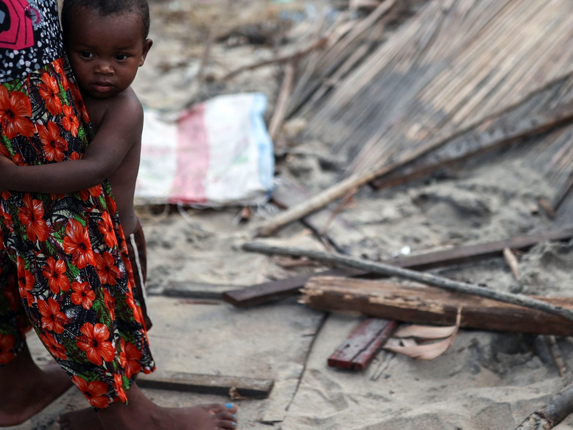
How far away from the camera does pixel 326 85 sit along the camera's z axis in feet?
14.1

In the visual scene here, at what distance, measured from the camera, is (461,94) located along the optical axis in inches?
148

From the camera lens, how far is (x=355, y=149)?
386 centimetres

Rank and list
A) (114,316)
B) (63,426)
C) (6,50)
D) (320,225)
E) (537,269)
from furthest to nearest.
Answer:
(320,225) → (537,269) → (63,426) → (114,316) → (6,50)

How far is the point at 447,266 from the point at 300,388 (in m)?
0.91

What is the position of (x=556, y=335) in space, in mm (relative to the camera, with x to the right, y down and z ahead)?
(982, 435, 2401)

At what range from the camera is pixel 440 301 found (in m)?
2.59

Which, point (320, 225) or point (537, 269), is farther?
point (320, 225)

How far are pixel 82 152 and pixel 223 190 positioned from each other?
194cm

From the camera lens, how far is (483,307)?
8.19ft

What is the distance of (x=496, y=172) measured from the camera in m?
3.43

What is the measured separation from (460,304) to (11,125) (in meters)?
1.72

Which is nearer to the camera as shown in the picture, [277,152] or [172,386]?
[172,386]

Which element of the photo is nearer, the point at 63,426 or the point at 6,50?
the point at 6,50

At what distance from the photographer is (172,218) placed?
3524mm

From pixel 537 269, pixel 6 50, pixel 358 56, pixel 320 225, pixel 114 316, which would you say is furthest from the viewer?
pixel 358 56

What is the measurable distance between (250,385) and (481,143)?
1.88 meters

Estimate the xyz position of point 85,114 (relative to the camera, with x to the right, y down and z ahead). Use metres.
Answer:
(-0.51, -0.26, 1.71)

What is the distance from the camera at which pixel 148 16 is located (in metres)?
1.68

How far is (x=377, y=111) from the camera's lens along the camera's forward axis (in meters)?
3.97

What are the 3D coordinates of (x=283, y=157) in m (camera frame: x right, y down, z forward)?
(-0.02, -0.34, 3.91)

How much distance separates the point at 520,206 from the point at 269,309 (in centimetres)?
134

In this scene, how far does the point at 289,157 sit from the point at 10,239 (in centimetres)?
231
